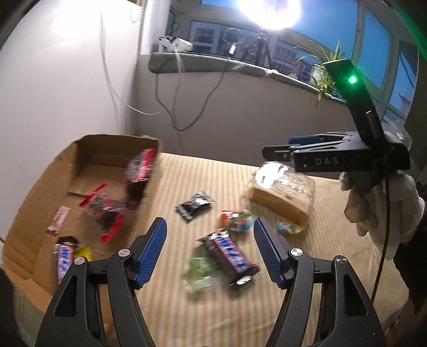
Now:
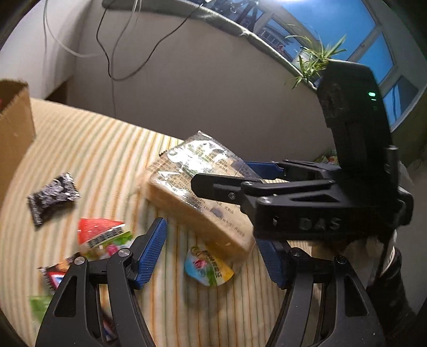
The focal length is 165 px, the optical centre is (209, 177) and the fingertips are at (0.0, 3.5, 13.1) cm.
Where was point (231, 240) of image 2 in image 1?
[298, 209]
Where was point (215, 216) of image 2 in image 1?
[288, 198]
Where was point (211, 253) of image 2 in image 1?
[289, 220]
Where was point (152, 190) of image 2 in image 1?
[254, 191]
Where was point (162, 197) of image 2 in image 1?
[260, 194]
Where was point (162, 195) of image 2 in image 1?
[260, 193]
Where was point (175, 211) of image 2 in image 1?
[266, 201]
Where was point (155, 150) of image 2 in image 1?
[245, 174]
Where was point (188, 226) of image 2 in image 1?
[274, 208]
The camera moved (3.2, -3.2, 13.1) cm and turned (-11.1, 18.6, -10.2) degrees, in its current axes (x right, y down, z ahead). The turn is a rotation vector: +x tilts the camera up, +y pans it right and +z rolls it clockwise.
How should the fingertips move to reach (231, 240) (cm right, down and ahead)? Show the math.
Match in image 1: (298, 209)
Lens distortion: too large to triangulate
Depth by eye ≈ 12.6 cm
Right of the camera ≈ 1.8 cm
Down from the camera ≈ 5.1 cm
From the fingertips = (right, down, depth) − fingertips = (1.8, 5.1, 12.6) − (0.0, 3.5, 13.1) = (1.8, 1.6, -0.5) cm
Between the fingers? maybe
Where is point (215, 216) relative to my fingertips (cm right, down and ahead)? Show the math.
Match in image 1: (288, 198)
Lens distortion: too large to triangulate
Depth by eye ≈ 12.9 cm
Right of the camera = (x − centre x) × depth / focal length = (215 − 209) × 12.9 / 165 = 0.5 cm
Down from the camera = (y − centre y) × depth / focal length = (216 − 177) × 12.9 / 165 = 3.0 cm
From the fingertips = (right, down, depth) − fingertips = (0.5, 3.0, 12.9) − (0.0, 3.5, 13.1) = (0.5, -0.5, -0.2) cm
Between the fingers? yes
